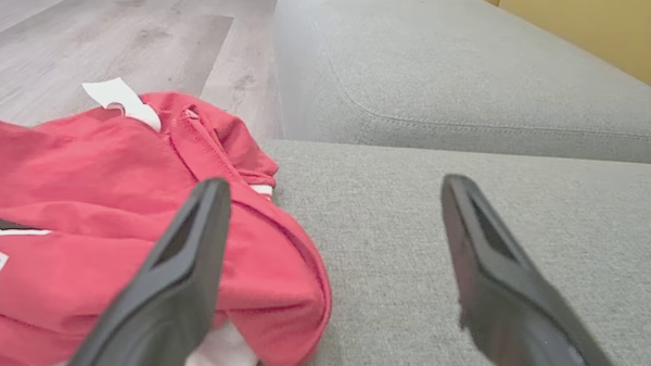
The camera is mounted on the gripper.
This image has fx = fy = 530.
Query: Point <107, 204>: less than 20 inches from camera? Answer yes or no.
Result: yes
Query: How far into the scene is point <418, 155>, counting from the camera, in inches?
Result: ~17.4 inches
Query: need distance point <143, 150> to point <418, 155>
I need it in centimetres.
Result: ~23.7 centimetres
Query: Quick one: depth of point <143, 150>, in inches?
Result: ~11.1 inches
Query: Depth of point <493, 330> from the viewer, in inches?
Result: ~3.3 inches
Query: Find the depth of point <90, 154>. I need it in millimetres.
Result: ~269 millimetres
